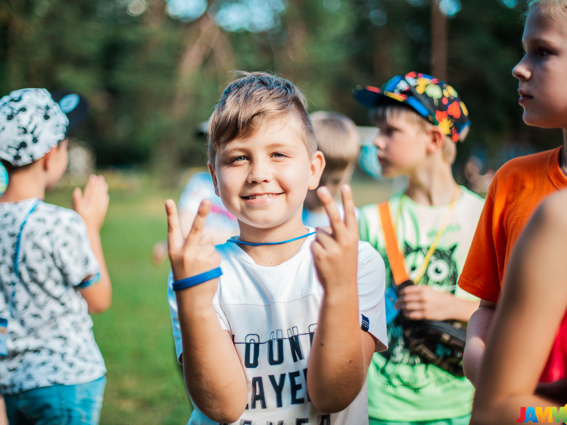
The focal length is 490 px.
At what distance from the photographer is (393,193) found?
22.6 m

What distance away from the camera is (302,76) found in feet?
74.8

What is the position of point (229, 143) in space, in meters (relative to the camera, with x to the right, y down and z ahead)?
(-0.19, -0.24, 1.66)

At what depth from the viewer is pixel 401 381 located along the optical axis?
2429mm

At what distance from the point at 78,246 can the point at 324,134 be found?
1846 millimetres

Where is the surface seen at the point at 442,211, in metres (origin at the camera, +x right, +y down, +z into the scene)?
(0.86, -0.01, 2.70)

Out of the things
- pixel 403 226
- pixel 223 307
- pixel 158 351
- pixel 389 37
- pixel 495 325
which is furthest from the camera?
pixel 389 37

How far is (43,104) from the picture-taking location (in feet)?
8.01

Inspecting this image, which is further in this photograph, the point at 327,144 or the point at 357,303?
the point at 327,144

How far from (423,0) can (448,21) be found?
1815 millimetres

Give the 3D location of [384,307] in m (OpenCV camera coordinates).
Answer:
(0.34, 0.33, 1.69)

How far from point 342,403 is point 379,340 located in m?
0.25

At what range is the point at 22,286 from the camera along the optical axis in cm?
223

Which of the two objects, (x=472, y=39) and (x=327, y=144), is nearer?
(x=327, y=144)

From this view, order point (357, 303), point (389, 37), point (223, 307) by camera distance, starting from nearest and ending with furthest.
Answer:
point (357, 303)
point (223, 307)
point (389, 37)

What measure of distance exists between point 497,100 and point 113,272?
899 inches

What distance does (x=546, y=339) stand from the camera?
99cm

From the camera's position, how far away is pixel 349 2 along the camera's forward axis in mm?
26781

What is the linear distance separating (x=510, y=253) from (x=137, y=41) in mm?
24511

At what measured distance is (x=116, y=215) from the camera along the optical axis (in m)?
17.6

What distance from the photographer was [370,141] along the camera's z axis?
614 cm

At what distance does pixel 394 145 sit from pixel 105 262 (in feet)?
27.6

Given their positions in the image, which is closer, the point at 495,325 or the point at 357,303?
the point at 495,325
